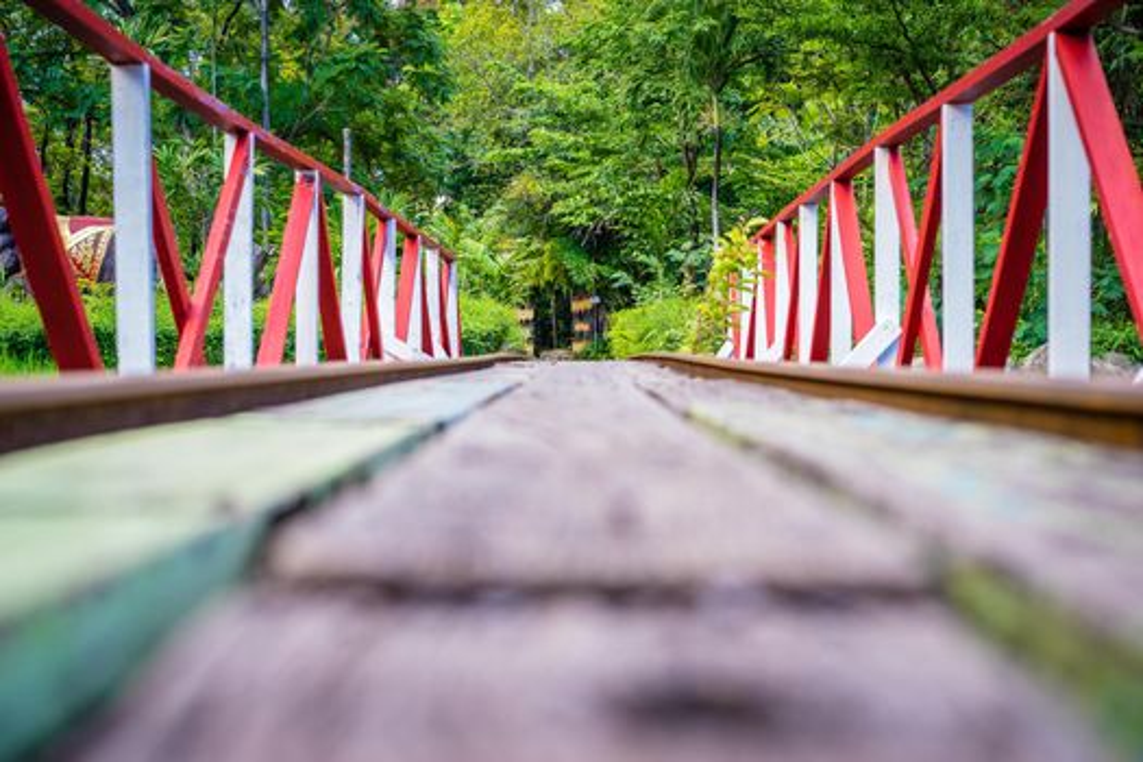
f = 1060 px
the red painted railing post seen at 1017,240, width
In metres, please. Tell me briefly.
That'd be about 0.11 m.
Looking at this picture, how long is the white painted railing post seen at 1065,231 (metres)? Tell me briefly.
My estimate is 1.06 m.
